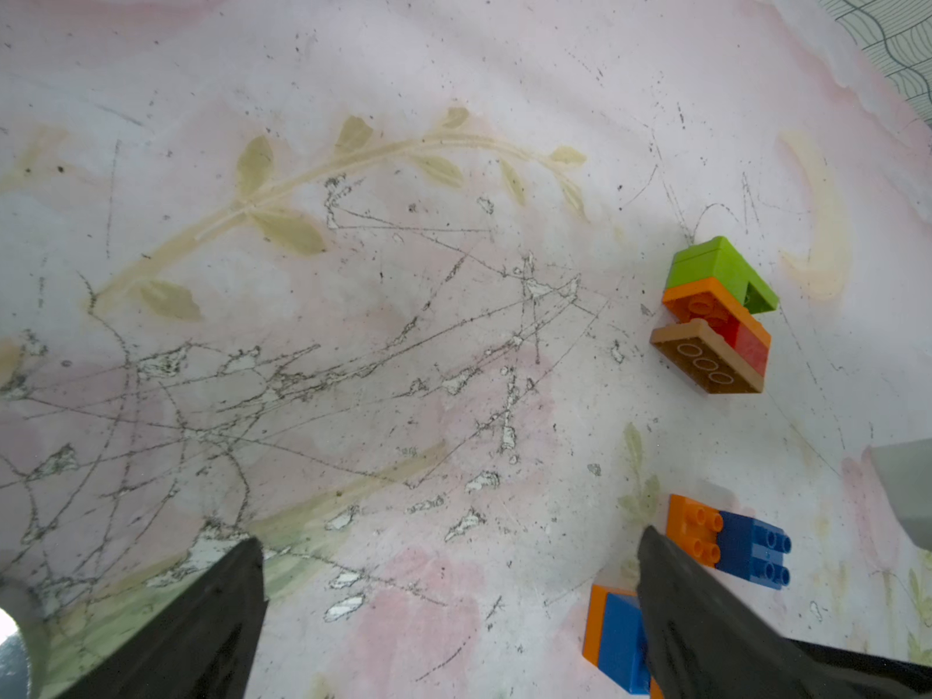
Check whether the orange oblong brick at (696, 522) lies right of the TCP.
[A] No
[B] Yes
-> [B] Yes
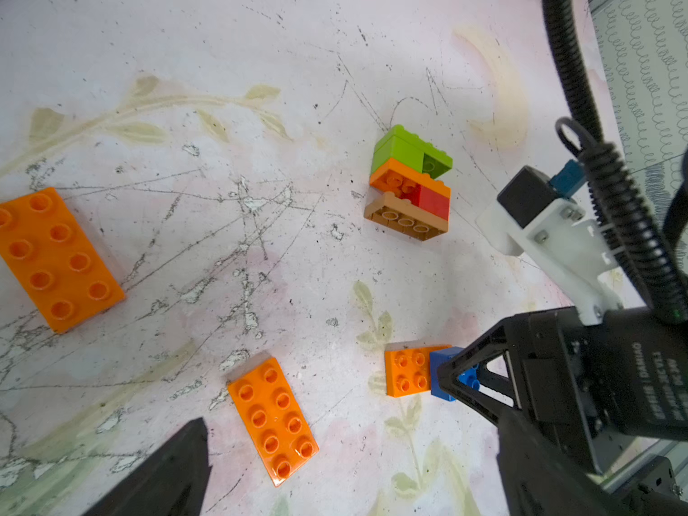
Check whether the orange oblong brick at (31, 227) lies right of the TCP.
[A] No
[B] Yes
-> [A] No
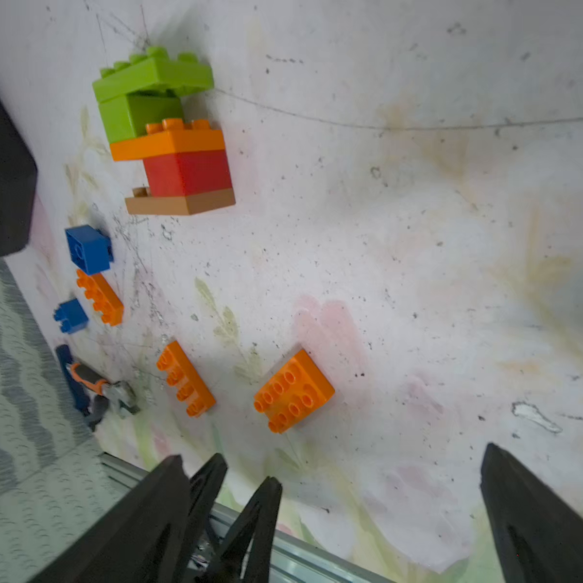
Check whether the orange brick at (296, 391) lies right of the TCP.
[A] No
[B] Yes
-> [A] No
